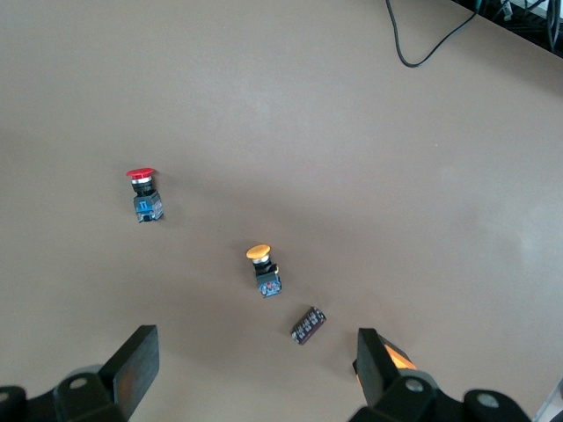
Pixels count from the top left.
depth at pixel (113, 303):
57 centimetres
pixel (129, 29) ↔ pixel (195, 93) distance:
13 centimetres
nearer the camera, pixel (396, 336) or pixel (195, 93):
pixel (195, 93)
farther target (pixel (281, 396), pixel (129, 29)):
pixel (281, 396)
